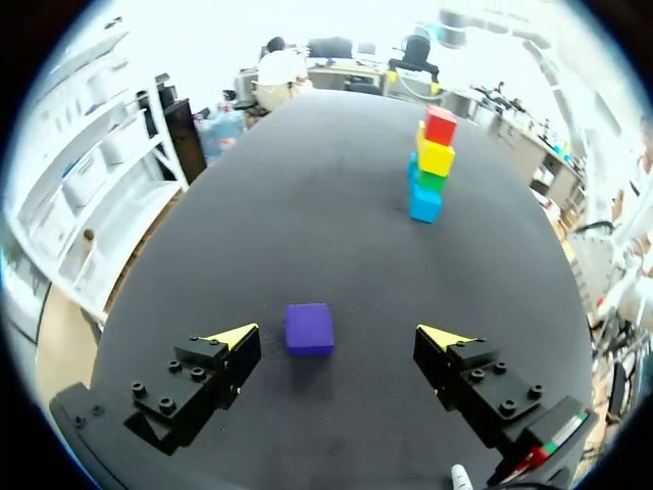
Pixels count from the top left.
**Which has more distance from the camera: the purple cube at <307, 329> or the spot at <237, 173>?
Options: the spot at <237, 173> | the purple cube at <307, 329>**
the spot at <237, 173>

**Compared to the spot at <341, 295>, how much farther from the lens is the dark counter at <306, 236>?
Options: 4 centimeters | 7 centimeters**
4 centimeters

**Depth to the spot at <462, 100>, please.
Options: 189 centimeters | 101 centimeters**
189 centimeters

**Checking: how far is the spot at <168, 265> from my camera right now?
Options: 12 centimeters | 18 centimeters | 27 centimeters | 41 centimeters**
18 centimeters

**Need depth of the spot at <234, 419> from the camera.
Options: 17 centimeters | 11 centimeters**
11 centimeters

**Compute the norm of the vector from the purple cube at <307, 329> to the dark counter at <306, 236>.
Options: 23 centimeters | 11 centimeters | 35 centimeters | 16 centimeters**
11 centimeters

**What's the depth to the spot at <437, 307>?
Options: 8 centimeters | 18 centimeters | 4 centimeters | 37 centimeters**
18 centimeters

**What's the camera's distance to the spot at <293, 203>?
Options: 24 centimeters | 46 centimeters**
24 centimeters

